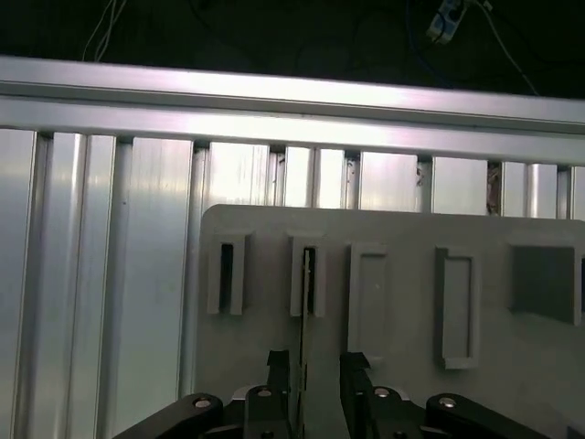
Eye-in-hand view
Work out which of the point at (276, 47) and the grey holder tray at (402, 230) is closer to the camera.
grey holder tray at (402, 230)

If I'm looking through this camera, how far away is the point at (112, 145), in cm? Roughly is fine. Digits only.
19

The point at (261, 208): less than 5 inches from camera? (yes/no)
No

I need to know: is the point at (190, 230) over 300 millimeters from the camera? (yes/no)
No

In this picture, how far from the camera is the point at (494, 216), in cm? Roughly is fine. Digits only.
19

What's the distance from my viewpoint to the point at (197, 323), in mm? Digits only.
180

